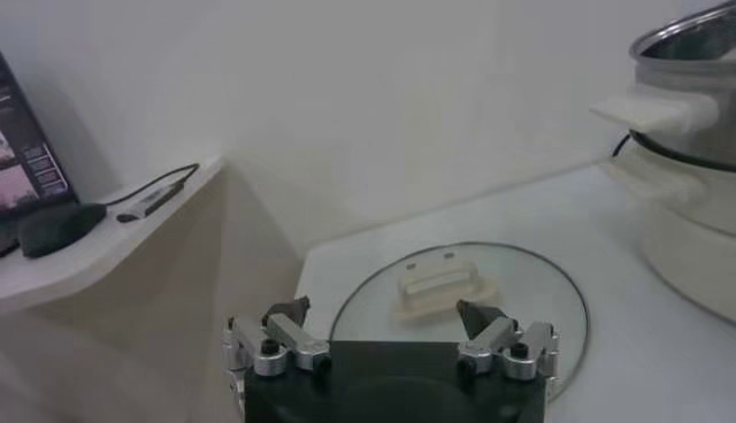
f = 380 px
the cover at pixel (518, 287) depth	42.5 centimeters
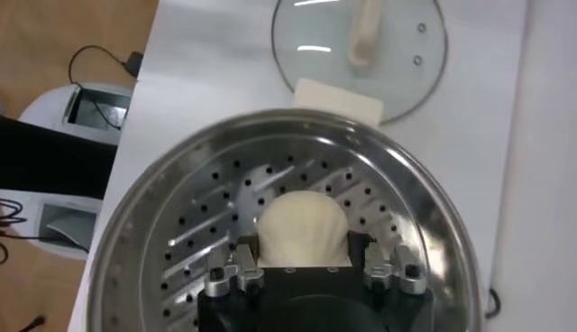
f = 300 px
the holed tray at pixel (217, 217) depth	29.6 centimeters
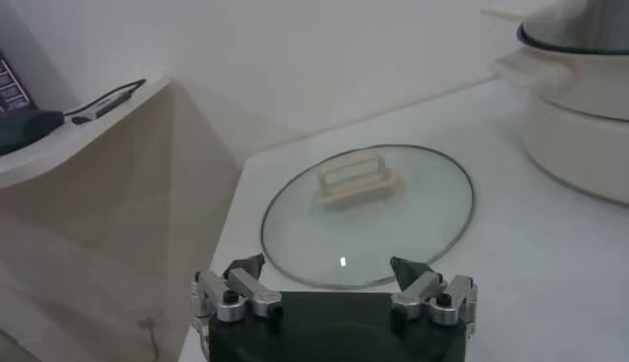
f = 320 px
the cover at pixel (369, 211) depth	40.9 centimeters
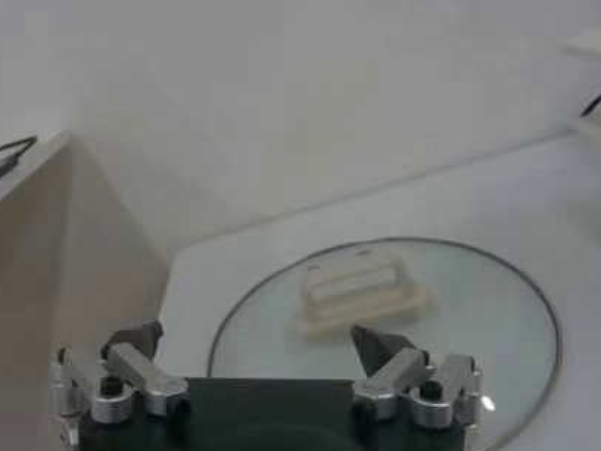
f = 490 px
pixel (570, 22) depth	58.8 centimeters
